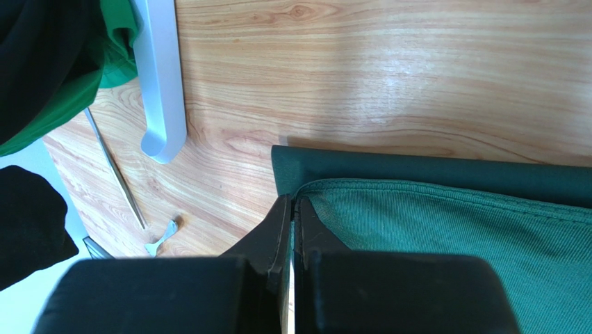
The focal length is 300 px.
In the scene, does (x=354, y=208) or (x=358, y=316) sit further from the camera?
(x=354, y=208)

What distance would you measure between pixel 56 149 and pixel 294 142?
569 millimetres

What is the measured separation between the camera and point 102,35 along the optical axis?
21.7cm

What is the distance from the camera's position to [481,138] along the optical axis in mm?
123

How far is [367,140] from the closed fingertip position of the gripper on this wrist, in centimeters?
5.0

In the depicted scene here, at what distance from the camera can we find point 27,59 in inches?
6.36

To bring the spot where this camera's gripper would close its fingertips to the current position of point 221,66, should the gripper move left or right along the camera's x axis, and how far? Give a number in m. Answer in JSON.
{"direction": "left", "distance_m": 0.046}

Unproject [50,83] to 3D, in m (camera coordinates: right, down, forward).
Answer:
(-0.143, -0.048, 0.175)

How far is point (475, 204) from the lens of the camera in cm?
12.9

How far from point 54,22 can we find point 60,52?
16 mm

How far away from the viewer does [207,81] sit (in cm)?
21.2

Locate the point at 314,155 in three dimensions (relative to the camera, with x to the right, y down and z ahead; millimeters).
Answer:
(13, -5, 173)

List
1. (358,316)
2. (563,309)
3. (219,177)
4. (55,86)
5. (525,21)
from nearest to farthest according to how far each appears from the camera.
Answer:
(358,316) → (525,21) → (563,309) → (55,86) → (219,177)

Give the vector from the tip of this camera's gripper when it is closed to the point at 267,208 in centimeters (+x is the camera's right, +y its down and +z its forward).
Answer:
(-1.9, 1.6, 8.2)

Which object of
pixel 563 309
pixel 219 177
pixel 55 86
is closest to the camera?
pixel 563 309

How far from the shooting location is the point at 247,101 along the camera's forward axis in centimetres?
19.6

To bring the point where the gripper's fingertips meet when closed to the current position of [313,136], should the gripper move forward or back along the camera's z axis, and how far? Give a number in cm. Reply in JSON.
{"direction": "forward", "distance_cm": 2.6}

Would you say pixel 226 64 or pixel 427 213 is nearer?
pixel 427 213

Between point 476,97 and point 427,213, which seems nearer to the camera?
point 476,97

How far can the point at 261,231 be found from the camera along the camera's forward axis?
95mm

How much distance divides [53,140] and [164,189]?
354 millimetres

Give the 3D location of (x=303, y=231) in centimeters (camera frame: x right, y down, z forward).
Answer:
(0.3, 2.1, 9.4)

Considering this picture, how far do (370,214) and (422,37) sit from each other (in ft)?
0.29

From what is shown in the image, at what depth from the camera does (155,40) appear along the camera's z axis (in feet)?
0.65

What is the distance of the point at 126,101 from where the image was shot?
0.30 m

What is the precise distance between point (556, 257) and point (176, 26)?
0.24 metres

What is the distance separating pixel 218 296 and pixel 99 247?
82.1 centimetres
